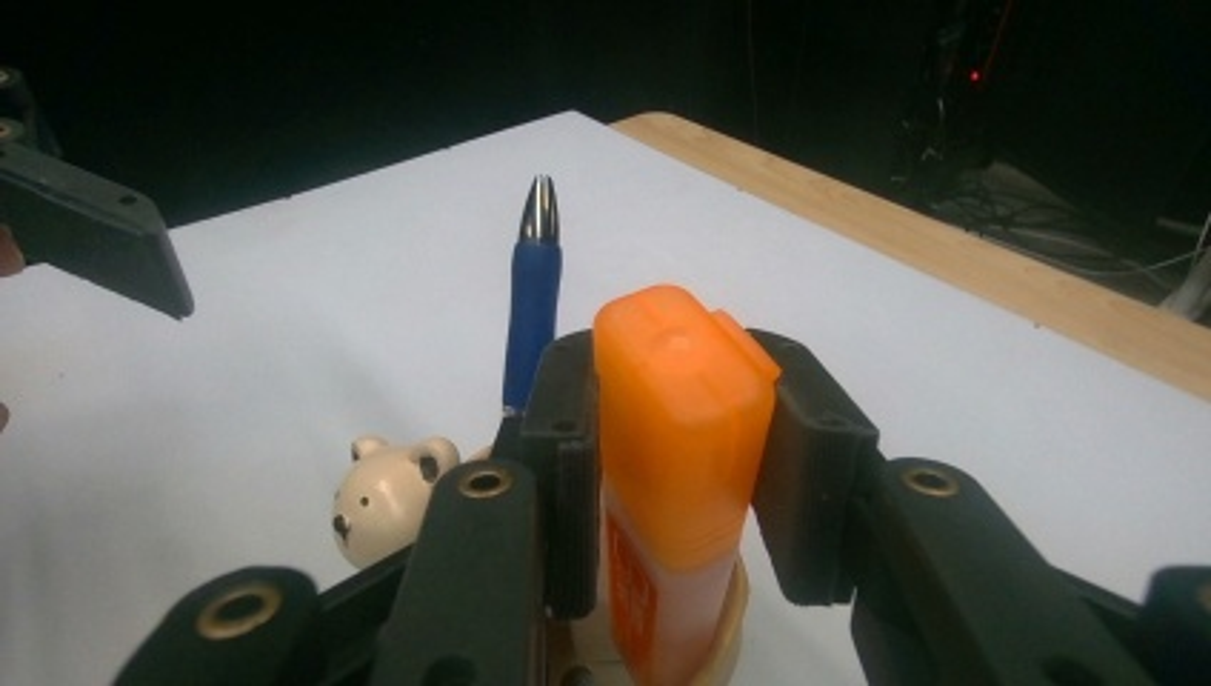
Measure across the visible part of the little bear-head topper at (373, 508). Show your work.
Actual span: about 2.3 cm
Edge pixels: (347, 557), (408, 447)
Span in the image = sqrt((408 - 347)^2 + (557 - 447)^2) = 126 px
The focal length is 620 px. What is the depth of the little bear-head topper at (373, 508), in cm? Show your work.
Depth = focal length * actual span / span in the image = 620 * 2.3 / 126 = 11.3 cm
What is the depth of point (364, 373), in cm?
29.4
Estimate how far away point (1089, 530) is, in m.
0.223
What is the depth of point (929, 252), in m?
0.399
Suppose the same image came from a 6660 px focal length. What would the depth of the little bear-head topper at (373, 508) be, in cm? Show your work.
Depth = focal length * actual span / span in the image = 6660 * 2.3 / 126 = 121.6 cm
